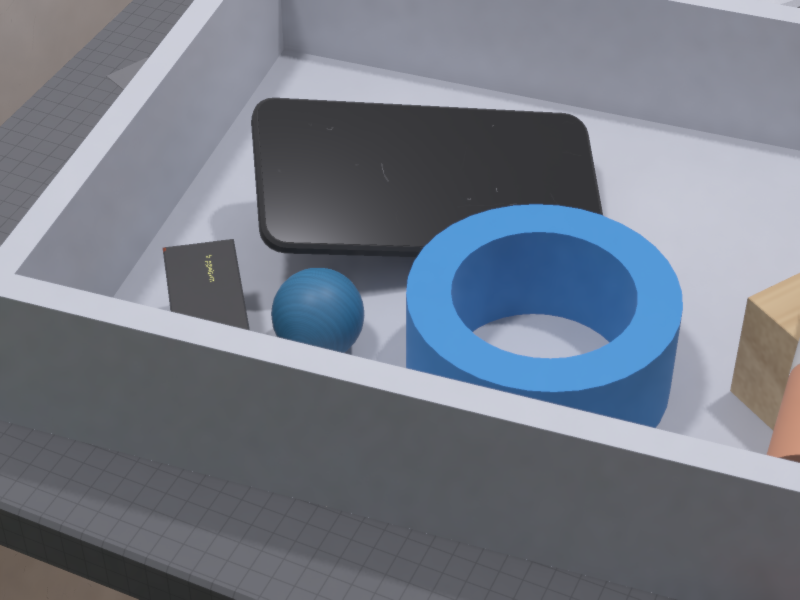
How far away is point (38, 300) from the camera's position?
25.32 inches

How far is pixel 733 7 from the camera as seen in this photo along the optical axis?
2.595ft

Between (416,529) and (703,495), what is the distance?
122mm

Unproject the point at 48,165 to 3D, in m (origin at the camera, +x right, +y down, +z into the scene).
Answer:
(-0.174, -0.067, 0.826)

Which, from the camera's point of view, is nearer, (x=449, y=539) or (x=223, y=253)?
(x=449, y=539)

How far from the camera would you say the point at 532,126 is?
0.79 meters

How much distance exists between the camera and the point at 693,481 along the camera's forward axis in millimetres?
585

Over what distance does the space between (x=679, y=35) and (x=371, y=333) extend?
0.22 metres

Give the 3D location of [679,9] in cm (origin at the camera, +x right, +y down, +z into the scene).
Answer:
(13.3, -13.9, 79.7)

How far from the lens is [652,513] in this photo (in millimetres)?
603

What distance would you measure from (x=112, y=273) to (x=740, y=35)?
31.6cm

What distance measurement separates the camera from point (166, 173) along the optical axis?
77.8 cm

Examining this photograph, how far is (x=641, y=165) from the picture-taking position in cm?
81.9

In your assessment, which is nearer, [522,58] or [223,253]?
[223,253]

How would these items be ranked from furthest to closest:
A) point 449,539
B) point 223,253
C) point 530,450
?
point 223,253, point 449,539, point 530,450

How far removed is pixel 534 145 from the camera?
2.559 ft

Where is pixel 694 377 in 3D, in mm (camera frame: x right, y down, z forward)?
(126, 33, 712)

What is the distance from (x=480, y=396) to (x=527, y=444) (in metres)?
0.02

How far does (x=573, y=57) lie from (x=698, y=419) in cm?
22.5

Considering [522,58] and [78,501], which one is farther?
[522,58]

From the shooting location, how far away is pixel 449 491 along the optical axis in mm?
633

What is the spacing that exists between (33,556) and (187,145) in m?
0.22

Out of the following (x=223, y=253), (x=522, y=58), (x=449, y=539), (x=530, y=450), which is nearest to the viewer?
(x=530, y=450)
